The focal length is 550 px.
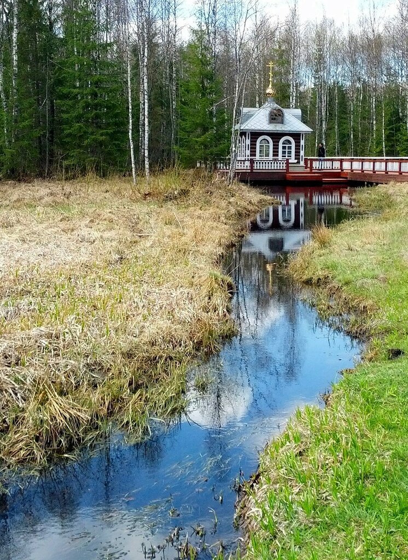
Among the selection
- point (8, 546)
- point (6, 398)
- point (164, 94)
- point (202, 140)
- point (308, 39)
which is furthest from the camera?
point (308, 39)

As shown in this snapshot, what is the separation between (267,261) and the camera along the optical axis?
1280cm

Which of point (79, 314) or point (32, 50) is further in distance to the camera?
point (32, 50)

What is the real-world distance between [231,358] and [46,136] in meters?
22.2

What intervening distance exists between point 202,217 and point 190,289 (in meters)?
6.79

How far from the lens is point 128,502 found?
14.3 feet

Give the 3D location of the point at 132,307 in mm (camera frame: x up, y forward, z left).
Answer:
(-373, 7609, 983)

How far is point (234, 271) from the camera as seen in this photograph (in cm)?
1168

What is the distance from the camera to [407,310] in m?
7.58

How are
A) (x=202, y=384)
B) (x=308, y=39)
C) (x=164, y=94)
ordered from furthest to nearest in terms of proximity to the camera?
(x=308, y=39) > (x=164, y=94) > (x=202, y=384)

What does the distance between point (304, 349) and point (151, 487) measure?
140 inches

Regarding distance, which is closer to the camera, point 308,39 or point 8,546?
point 8,546

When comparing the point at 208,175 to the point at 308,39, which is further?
the point at 308,39

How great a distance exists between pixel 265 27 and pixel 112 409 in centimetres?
2656

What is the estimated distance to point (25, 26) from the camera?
2450 centimetres

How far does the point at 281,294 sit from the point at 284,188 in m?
20.8

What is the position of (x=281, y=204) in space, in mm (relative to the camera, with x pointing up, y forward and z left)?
(3110, 22844, -3201)

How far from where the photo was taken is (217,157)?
2758 centimetres

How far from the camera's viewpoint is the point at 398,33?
37.1m

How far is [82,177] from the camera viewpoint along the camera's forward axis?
22.8 meters

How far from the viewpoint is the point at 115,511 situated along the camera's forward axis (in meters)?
4.24

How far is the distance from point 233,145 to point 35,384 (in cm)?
2002

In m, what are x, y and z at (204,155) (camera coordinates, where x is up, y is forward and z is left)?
(6.05, 26.84, -0.01)
